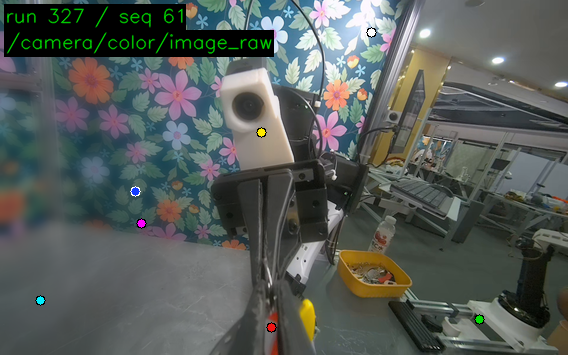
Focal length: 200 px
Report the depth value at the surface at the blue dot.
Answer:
71.3 cm
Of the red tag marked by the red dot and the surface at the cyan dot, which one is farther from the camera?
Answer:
the surface at the cyan dot
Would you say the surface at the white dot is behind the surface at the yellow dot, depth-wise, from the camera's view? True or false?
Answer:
true
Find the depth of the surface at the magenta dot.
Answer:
75.1 cm
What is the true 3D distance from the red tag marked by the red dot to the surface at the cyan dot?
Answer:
66.3 cm
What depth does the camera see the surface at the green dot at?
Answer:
70.5 cm
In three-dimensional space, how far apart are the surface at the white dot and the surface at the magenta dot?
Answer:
100.2 cm
